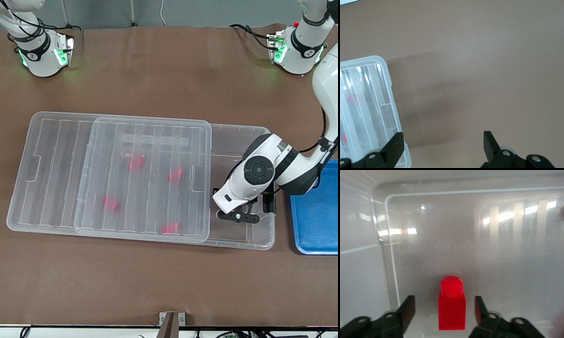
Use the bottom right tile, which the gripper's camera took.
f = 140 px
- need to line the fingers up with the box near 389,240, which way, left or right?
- For the box near 389,240, it's left.
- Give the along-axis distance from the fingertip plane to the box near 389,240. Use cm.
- 1.6 centimetres in the pointing direction.
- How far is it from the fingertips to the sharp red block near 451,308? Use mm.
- My estimate: 18 millimetres.
